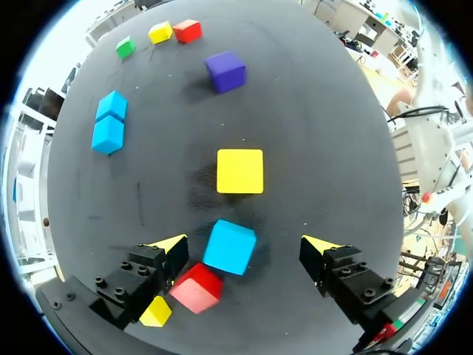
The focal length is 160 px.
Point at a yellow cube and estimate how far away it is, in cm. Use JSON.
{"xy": [239, 166], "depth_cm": 10.2}
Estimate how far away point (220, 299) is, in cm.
11.9
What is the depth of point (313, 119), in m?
0.140
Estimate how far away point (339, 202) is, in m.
0.131
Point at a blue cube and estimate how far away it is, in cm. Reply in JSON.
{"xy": [232, 242], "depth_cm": 9.9}
